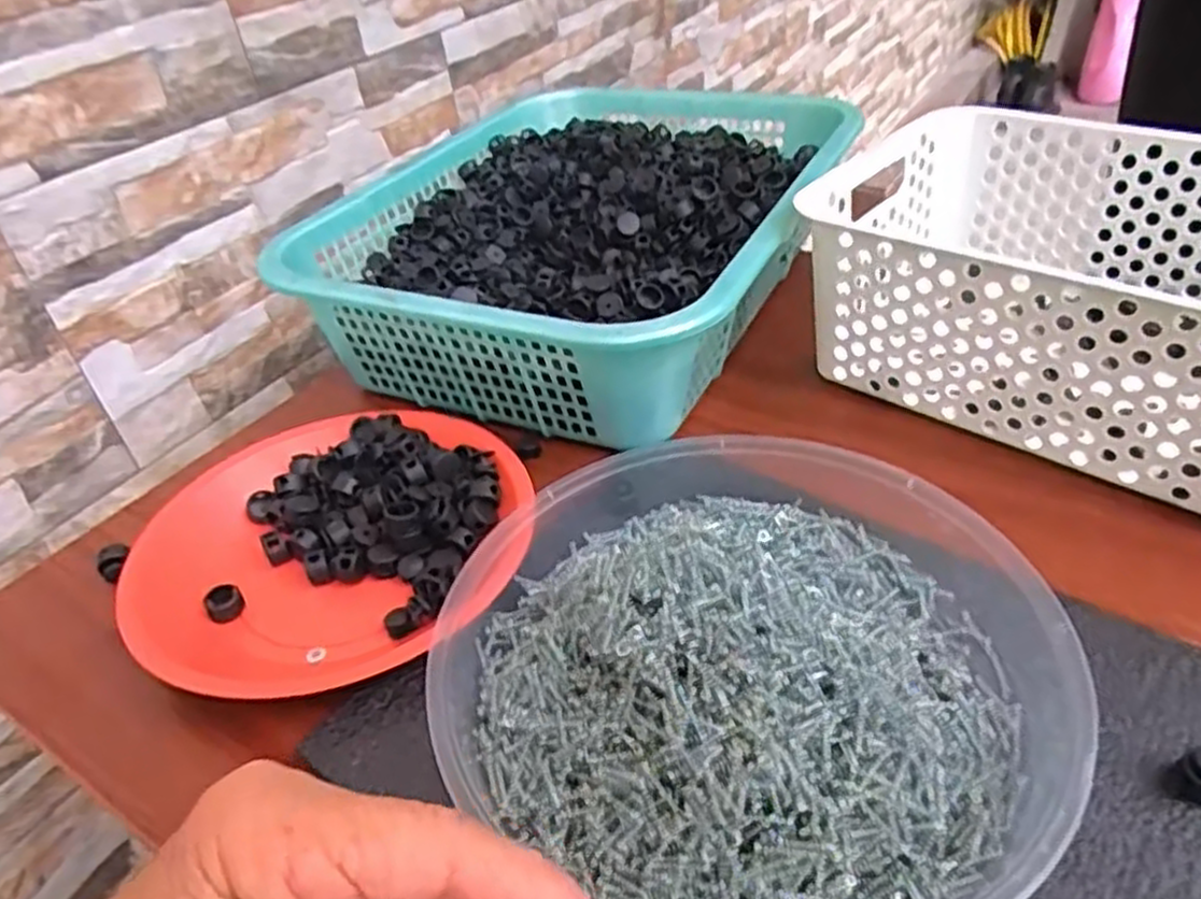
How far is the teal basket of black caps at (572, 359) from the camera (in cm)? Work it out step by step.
Opposite edges: (260, 254), (788, 274)
Real size ≈ 37.7 cm
Size in pixels = √((788 - 260)² + (274 - 254)²) = 528 px
Focal length ≈ 820 px
Depth = focal length · real size / size in pixels = 820 · 37.7 / 528 = 58.5 cm
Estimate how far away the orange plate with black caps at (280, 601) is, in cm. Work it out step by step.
Opposite edges: (118, 635), (532, 481)
Real size ≈ 22.6 cm
Size in pixels = √((532 - 118)² + (635 - 481)²) = 442 px
Depth = focal length · real size / size in pixels = 820 · 22.6 / 442 = 41.9 cm
